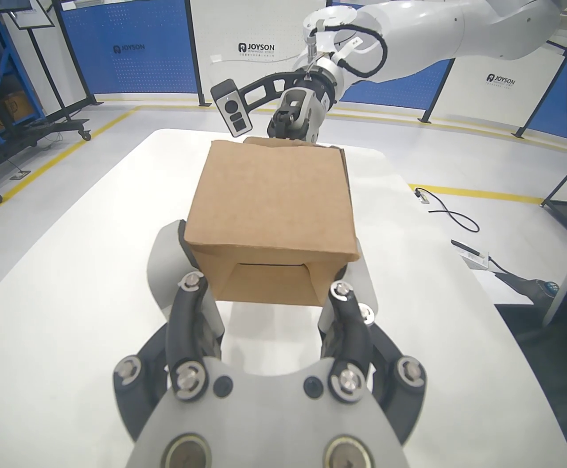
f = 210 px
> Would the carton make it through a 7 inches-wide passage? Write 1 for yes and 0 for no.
1
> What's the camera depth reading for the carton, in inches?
4
